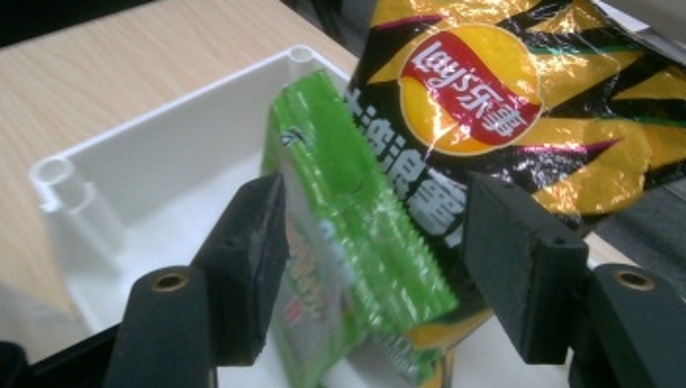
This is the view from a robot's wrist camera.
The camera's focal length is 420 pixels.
Looking through the camera, the green snack packet at x=344, y=266 is about six inches away.
The straight-line distance between the green snack packet at x=344, y=266 and point x=168, y=121 is seven inches.
The distance from the camera to point x=168, y=121 minus the distance to point x=488, y=55 comes out to three inches.
In the depth comparison of point x=457, y=324 and point x=158, y=105, the closer one is point x=457, y=324.
The z-distance from the camera to point x=278, y=357 is ten inches.
Between point x=401, y=35 and point x=294, y=321, the one lying at greater depth is point x=294, y=321.
A string stretched from point x=488, y=55 to point x=158, y=105 would measure twelve inches.
